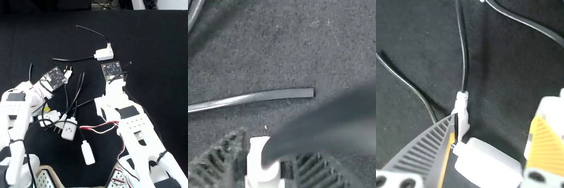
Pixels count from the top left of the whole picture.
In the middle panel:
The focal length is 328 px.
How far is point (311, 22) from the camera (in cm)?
16.9
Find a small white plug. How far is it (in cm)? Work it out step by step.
Pixel: (263, 179)
Opposite edges: (246, 169), (280, 169)
Size in the image = 280 - 246 = 34 px
Physical size ≈ 1.2 cm
Distance = focal length * physical size / size in the image = 328 * 1.2 / 34 = 11.6 cm
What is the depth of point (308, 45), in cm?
16.8
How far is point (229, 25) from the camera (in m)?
0.171
